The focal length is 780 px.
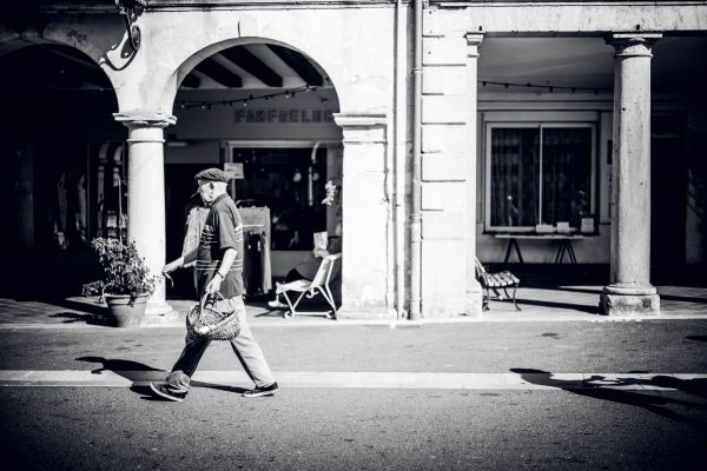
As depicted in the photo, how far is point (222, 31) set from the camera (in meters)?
10.9

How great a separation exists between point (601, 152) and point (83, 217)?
11.8 meters

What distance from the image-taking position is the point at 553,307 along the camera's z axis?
11938 millimetres

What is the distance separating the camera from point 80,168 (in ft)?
57.2

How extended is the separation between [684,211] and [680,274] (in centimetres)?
235

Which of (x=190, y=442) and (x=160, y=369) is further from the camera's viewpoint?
(x=160, y=369)

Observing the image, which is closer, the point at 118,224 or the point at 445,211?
the point at 445,211

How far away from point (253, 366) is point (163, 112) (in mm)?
5446

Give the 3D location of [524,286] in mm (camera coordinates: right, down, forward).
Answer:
(3242, 969, 14688)

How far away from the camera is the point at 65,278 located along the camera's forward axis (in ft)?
54.4

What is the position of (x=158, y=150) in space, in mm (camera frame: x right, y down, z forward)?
(-2785, -1220, 11094)

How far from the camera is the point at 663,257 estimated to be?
17.9m

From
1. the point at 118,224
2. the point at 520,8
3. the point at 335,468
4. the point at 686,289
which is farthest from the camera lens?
the point at 118,224

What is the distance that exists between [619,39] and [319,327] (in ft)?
18.8

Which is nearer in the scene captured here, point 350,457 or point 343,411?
point 350,457

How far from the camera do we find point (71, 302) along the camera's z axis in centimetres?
1298

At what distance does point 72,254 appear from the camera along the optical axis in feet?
56.5

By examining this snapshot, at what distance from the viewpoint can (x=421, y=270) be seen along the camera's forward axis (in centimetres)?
1086

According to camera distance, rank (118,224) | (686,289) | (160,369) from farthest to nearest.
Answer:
1. (118,224)
2. (686,289)
3. (160,369)

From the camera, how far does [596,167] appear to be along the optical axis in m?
17.9

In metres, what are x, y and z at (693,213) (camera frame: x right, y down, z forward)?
(7.75, -0.50, 17.70)

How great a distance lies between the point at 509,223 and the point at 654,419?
1221 centimetres

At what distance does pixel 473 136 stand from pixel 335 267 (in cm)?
276
